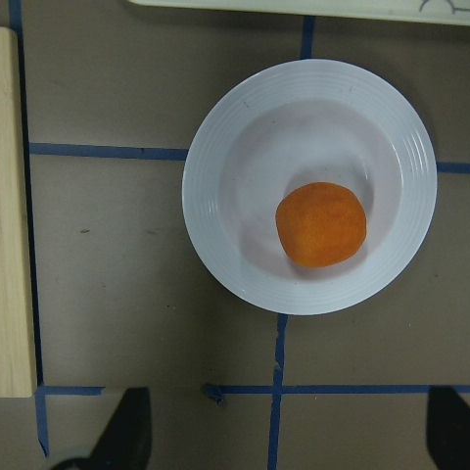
Planning a pinch grasp: is the round plate located at (302, 122) narrower than the 0.5 meters finger gap? (Y/N) -> Y
How wide does the orange located at (319, 217) measure, in m? -> about 0.072 meters
